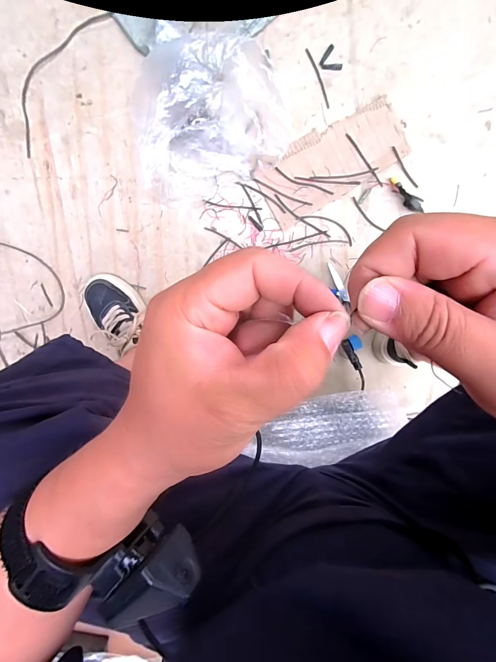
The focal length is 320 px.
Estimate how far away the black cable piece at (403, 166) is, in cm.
64.6
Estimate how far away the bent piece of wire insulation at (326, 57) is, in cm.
61.7
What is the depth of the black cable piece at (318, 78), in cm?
62.5
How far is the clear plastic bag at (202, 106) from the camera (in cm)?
56.7
